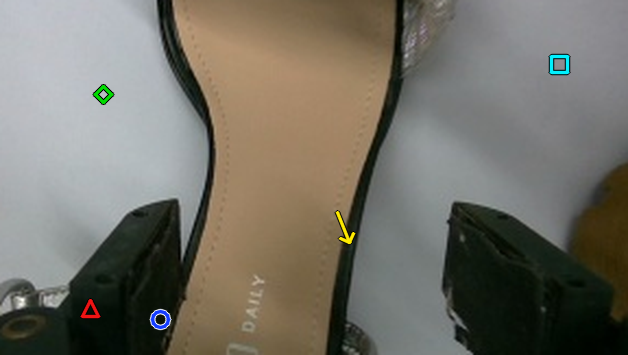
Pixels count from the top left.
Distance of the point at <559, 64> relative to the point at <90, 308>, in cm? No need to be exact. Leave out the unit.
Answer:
17
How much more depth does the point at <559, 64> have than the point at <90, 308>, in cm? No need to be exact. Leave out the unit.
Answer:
11
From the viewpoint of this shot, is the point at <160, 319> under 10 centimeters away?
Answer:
Yes.
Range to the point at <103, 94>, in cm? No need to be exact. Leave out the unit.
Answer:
17
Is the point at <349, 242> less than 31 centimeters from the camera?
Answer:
Yes.
